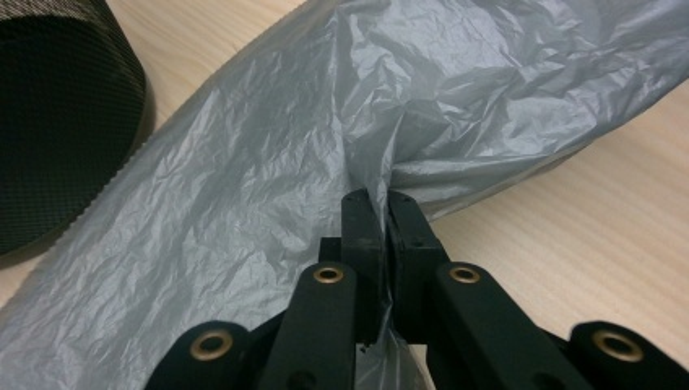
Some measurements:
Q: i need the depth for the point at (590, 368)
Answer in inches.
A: ~2.1 in
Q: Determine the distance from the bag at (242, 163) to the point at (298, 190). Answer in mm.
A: ~35 mm
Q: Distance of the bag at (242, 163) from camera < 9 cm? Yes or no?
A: no
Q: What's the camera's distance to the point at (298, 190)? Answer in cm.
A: ~13.8 cm
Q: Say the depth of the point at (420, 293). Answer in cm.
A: ~7.9 cm
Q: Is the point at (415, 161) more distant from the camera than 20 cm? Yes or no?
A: no
